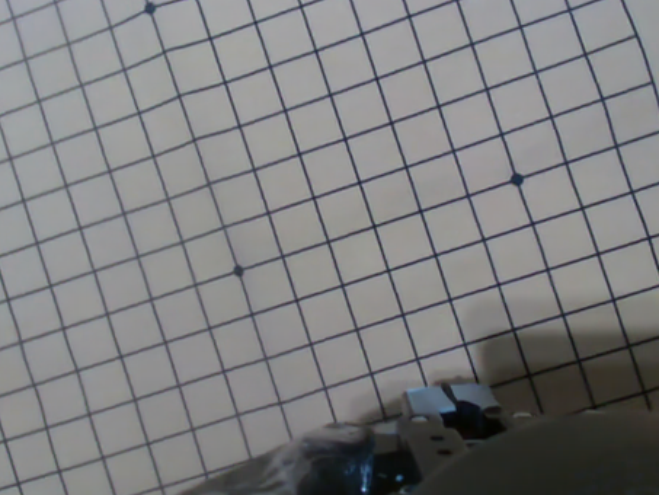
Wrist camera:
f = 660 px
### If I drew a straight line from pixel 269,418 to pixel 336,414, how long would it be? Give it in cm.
Best guess: 3.3 cm.

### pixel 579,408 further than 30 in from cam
no

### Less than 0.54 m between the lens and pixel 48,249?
yes

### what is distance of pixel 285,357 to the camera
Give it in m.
Roughly 0.323 m.

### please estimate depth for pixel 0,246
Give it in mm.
Somewhere near 338 mm.

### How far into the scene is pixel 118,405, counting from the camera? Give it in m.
Estimated at 0.331 m.

